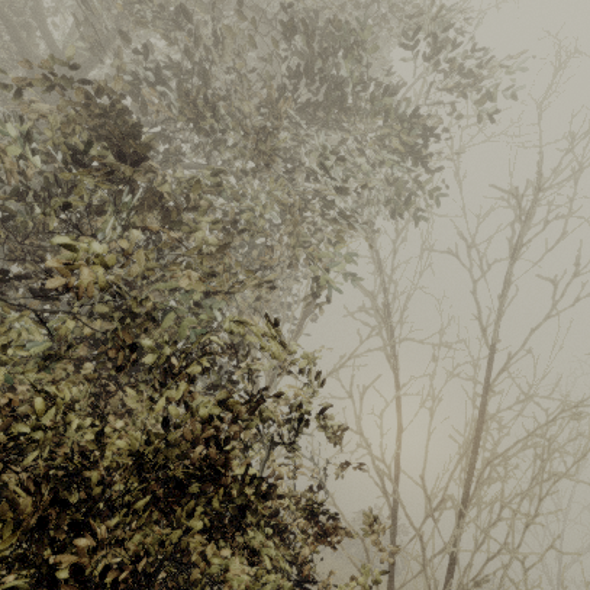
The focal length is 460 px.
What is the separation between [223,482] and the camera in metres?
2.32

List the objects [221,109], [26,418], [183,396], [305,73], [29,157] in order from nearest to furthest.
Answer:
[183,396], [26,418], [29,157], [221,109], [305,73]

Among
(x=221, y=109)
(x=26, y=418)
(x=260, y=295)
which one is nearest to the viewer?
(x=26, y=418)

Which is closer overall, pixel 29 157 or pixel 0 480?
pixel 0 480

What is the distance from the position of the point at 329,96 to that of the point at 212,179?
2.36 metres

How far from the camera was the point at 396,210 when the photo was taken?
725 cm

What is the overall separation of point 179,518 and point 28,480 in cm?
77

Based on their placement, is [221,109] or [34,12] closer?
[221,109]

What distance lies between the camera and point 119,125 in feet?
15.5

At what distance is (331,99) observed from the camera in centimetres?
638

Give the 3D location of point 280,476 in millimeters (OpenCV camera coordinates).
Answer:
(-89, 1130, 2897)

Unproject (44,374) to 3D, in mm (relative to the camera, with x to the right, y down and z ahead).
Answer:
(-1391, 442, 2573)

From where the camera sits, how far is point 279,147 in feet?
18.7

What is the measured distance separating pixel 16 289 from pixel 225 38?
13.4 feet

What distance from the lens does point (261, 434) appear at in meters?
2.87

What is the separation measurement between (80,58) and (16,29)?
130 centimetres

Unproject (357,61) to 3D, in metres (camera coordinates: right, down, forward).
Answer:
(0.79, -2.97, 5.89)

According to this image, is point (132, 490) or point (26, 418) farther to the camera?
point (26, 418)

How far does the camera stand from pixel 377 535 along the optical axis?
13.4 feet

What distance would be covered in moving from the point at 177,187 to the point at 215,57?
1874mm

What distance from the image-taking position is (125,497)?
7.47 feet

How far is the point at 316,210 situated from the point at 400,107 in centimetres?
198

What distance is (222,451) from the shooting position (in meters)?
2.39
